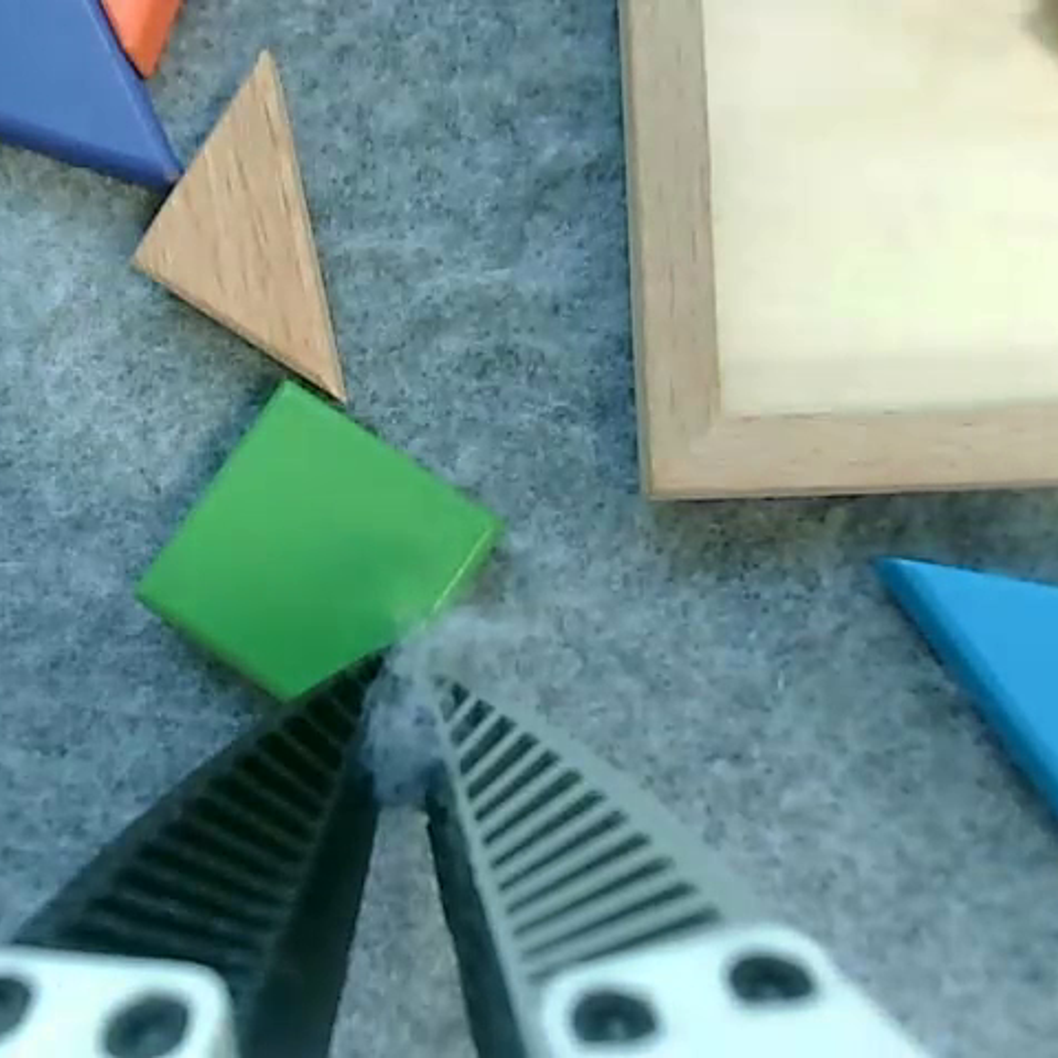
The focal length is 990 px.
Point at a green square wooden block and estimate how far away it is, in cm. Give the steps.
Pixel: (316, 536)
Edges: (238, 671), (396, 450)
Apparent size = sqrt((396 - 238)^2 + (671 - 450)^2) = 272 px
Physical size: about 3.5 cm
Depth = focal length * physical size / apparent size = 990 * 3.5 / 272 = 12.7 cm
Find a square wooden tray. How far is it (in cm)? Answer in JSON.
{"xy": [675, 265], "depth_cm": 13.0}
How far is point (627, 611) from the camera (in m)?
0.14
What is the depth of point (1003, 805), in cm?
13.0
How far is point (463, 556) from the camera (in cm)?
12.8
